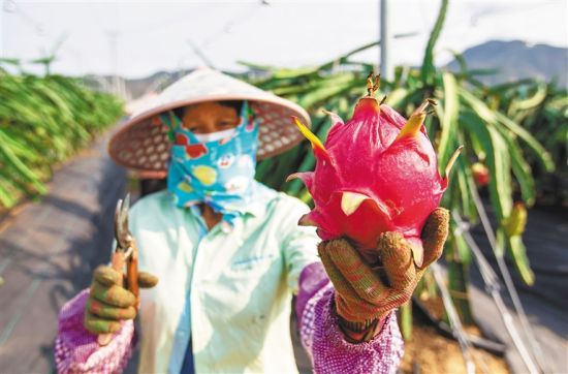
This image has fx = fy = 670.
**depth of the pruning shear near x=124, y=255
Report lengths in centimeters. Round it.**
90 cm

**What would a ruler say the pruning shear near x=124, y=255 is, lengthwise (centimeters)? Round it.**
20 cm

